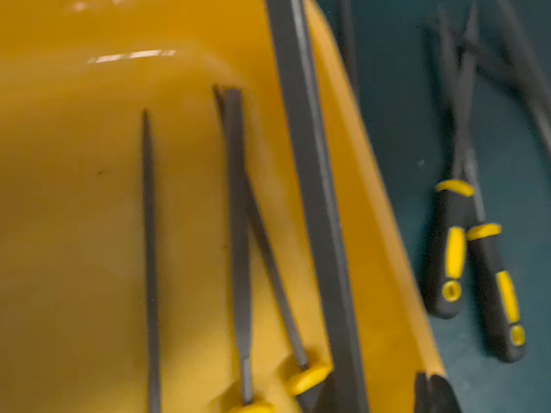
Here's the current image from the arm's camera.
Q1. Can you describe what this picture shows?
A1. A slightly blurry view from above shows long dark metal tools in a yellow tray, with more tools with black and yellow handles lying on a dark green surface beside it.

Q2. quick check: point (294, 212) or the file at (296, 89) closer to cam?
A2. The file at (296, 89).

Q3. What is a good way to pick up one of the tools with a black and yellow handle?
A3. Grip it by the handle

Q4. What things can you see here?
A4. Yellow tray, metal files, black and yellow handles, dark green surface

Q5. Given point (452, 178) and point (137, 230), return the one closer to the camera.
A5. It looks like point (137, 230) is nearer.

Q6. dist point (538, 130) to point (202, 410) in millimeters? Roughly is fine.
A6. I get 216 mm.

